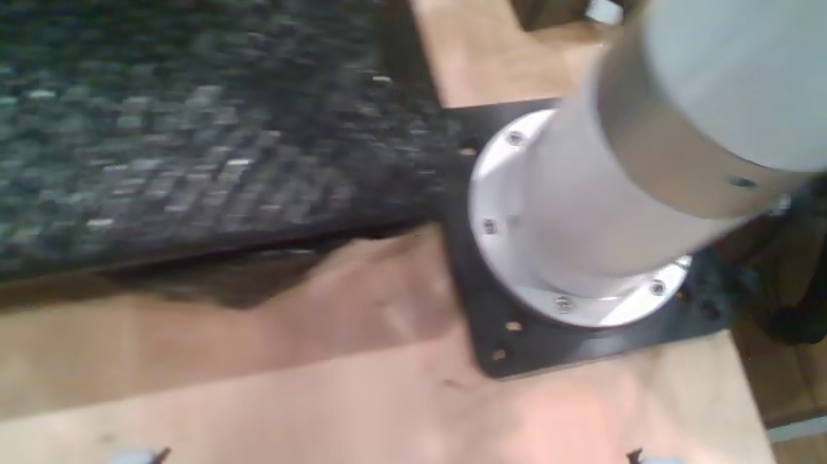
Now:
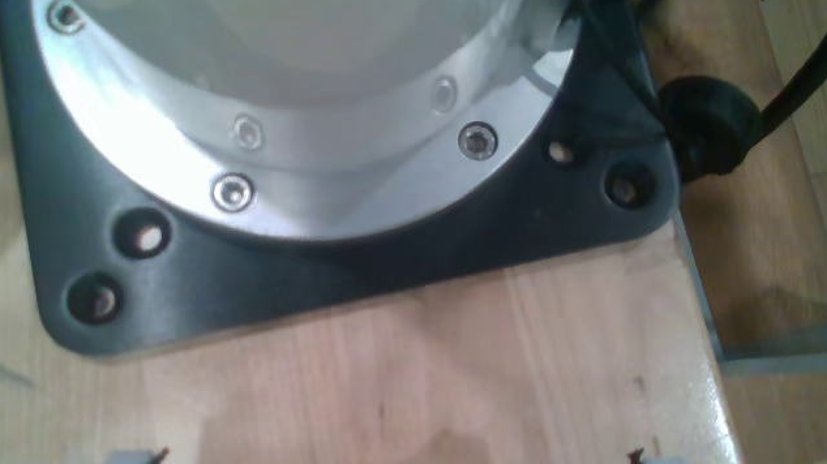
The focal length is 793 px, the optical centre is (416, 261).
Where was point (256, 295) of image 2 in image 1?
[564, 351]
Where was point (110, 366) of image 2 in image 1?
[501, 382]
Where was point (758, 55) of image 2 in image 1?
hidden
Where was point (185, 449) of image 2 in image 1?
[537, 420]
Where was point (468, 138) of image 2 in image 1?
[653, 286]
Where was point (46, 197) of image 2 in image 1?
[474, 304]
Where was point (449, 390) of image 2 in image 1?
[643, 398]
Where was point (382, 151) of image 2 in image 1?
[624, 290]
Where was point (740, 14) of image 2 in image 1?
hidden
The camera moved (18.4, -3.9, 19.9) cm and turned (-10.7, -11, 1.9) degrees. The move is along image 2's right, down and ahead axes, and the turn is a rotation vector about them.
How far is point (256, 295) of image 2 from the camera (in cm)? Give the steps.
Same point in image 1: (564, 351)
Lens distortion: small
Without the rotation = (564, 351) rotated by (10.7, 11, -1.9) degrees = (730, 195)
Shift in x = 730 - 256 = 474 px
Pixels from centre = 730 - 416 = 314 px
Depth = (focal length * move right - pixels from centre * move ahead) / shift = (793 * 18.4 - 314 * 19.9) / 474 = (14591.2 - 6248.6) / 474 = 8342.6 / 474 = 17.6 cm
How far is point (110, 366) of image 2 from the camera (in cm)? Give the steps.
Same point in image 1: (501, 382)
Lens distortion: small
Without the rotation = (501, 382) rotated by (10.7, 11, -1.9) degrees = (660, 229)
Shift in x = 660 - 110 = 550 px
Pixels from centre = 660 - 416 = 244 px
Depth = (focal length * move right - pixels from centre * move ahead) / shift = (793 * 18.4 - 244 * 19.9) / 550 = (14591.2 - 4855.6) / 550 = 9735.6 / 550 = 17.7 cm
